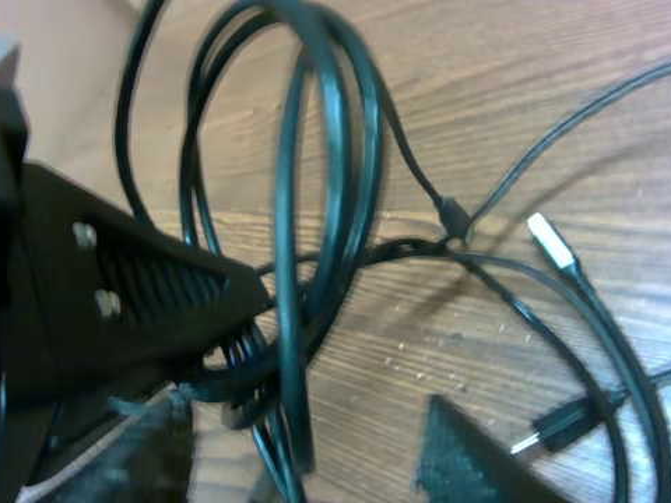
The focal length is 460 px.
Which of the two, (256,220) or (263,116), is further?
(263,116)

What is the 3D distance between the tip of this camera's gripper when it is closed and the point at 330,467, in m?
0.165

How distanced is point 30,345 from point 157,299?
3.9 centimetres

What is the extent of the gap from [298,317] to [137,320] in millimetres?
39

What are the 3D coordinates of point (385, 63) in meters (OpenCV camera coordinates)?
(0.041, -0.155, 0.375)

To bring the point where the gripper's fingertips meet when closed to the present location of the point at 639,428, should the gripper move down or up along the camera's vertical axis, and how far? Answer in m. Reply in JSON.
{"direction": "down", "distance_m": 0.034}

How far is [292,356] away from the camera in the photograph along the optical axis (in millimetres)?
92

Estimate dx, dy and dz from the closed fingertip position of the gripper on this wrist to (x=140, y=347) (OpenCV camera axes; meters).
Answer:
(-0.038, -0.014, 0.002)

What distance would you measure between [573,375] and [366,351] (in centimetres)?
10.4

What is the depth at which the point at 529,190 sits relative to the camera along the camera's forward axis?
9.93 inches

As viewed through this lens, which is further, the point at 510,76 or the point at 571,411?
the point at 510,76

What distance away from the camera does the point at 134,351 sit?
94mm

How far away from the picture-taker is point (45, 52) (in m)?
0.721

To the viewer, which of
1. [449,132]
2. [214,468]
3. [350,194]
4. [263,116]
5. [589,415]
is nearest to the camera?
[350,194]

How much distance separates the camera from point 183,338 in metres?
0.110

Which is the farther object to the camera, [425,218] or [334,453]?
[425,218]

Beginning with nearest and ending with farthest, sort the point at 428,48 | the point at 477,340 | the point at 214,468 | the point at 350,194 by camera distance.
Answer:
the point at 350,194, the point at 477,340, the point at 214,468, the point at 428,48

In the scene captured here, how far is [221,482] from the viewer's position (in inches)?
10.65

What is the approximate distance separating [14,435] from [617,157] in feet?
0.875

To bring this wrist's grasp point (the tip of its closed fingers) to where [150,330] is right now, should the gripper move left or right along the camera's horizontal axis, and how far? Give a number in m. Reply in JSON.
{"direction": "left", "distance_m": 0.039}

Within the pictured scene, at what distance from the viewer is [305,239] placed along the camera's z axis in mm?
328

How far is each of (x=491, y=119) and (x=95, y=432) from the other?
0.891ft

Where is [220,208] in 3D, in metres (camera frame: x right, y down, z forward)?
(-0.105, -0.039, 0.407)

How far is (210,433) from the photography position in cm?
29.2

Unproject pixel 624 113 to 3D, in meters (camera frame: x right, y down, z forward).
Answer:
(0.152, -0.073, 0.243)

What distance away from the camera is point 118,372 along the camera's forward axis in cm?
8.9

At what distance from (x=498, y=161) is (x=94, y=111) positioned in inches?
28.79
